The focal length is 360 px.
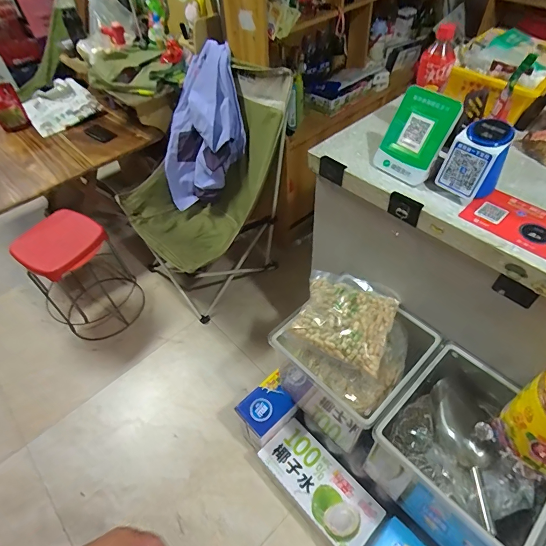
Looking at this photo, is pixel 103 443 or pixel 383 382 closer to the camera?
pixel 383 382

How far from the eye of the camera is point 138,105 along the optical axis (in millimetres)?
1558

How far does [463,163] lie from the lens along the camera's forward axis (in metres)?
0.651

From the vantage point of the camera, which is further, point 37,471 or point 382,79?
point 382,79

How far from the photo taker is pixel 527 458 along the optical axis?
2.019ft

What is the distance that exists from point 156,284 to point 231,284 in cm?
36.3

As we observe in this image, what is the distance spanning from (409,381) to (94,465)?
4.000 ft

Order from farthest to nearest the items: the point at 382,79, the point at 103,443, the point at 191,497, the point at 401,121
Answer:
the point at 382,79, the point at 103,443, the point at 191,497, the point at 401,121

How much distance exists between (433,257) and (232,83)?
997 mm

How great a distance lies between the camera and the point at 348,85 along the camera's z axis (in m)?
1.551

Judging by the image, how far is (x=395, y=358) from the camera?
0.869 meters

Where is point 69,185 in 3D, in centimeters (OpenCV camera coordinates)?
(-97.5, -42.1, 175.0)

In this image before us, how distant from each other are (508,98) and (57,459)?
1753 millimetres

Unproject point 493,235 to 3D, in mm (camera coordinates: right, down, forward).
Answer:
(386, -65, 639)

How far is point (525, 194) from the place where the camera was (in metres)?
0.706

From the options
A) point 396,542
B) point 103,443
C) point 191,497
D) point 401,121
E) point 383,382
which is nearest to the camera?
point 401,121

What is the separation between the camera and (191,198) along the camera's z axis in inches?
67.80

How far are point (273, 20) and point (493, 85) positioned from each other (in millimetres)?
746

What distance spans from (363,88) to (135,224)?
1201 millimetres

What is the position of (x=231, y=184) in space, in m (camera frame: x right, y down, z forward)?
(-0.190, -0.404, 1.667)

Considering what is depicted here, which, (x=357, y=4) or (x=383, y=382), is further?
(x=357, y=4)

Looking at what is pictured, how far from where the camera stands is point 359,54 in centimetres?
167.6

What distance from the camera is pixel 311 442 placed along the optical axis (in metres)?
1.141
